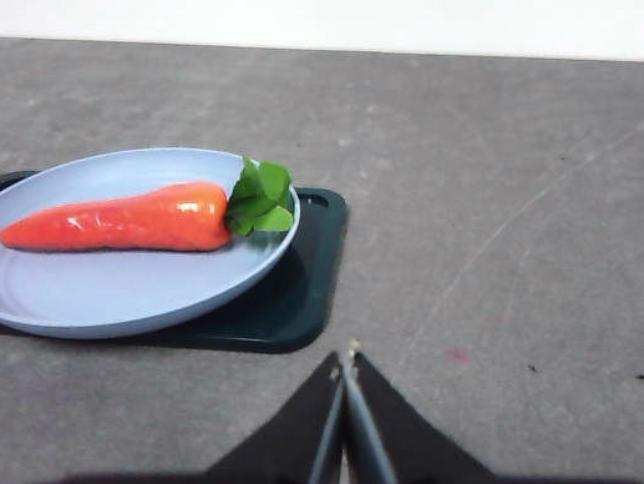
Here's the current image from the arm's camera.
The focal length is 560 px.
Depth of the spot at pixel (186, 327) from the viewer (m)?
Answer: 0.302 m
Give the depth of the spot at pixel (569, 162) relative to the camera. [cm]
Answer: 46.3 cm
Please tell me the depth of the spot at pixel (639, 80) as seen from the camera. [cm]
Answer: 62.6 cm
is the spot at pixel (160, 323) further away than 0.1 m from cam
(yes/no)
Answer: Yes
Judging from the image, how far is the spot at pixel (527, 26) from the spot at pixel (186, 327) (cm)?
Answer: 58.7 cm
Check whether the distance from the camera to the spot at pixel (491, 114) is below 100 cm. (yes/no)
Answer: Yes
